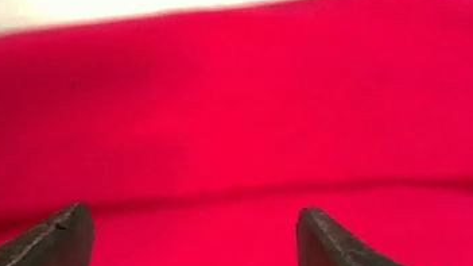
How long is a straight line from the fingertips to the red cloth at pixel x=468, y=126? Reply in plain English.
Answer:
18.8 cm.
